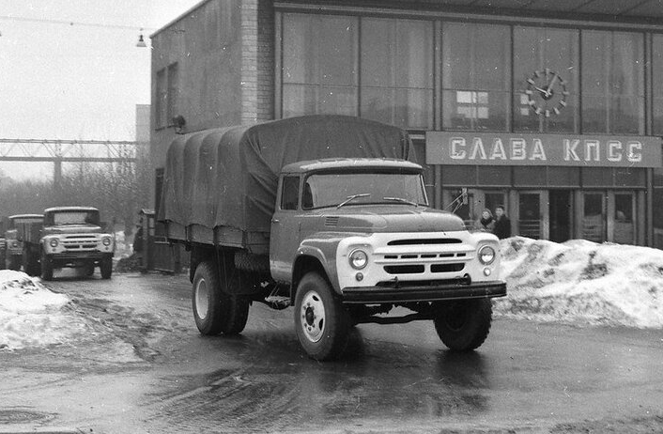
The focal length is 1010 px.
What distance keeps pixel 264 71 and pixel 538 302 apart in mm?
15415

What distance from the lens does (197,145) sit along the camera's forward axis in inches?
620

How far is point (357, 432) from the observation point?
8273 millimetres

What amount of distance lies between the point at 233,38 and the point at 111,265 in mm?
7919

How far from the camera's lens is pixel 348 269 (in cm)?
1144

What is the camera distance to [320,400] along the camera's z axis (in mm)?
9704

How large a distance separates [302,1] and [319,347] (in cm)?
2077

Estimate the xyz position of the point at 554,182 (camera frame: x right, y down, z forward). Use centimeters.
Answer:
(744, -115, 3382)

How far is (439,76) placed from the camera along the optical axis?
107ft

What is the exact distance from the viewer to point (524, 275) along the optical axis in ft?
62.8

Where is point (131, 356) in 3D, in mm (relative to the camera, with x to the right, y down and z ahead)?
(-2531, 1764, 12953)

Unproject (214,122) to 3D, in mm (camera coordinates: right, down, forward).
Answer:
(-3643, -2942, 31421)

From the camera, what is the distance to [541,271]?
18945 millimetres

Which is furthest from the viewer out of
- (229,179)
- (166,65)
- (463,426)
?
(166,65)

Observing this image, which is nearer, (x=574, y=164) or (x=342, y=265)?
(x=342, y=265)

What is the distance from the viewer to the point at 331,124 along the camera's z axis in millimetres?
14525

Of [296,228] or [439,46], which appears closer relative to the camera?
[296,228]

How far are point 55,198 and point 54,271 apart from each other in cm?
4585

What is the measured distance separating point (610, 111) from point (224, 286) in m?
23.5

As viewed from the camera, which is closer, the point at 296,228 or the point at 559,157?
the point at 296,228

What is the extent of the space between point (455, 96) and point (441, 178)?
2803 mm

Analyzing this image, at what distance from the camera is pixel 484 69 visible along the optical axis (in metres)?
33.4

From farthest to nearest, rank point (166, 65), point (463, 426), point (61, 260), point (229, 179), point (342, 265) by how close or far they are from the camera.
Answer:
1. point (166, 65)
2. point (61, 260)
3. point (229, 179)
4. point (342, 265)
5. point (463, 426)
